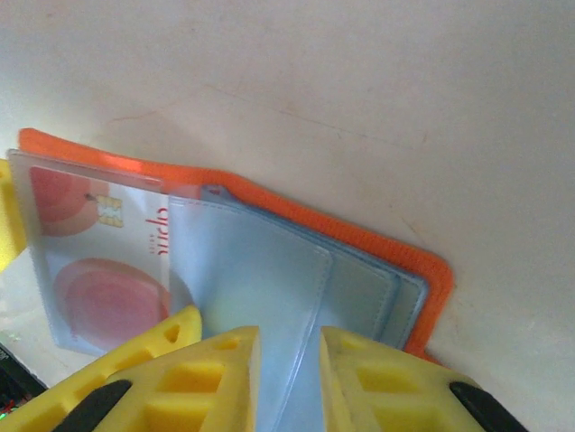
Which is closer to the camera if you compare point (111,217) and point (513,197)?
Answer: Point (513,197).
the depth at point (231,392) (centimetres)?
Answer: 6.1 centimeters.
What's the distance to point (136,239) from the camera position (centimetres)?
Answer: 12.1 centimeters.
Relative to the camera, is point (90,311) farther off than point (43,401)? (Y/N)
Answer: Y.
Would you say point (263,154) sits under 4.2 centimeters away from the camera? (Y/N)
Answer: N.
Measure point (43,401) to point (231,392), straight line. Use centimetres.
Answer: 5.7 centimeters.
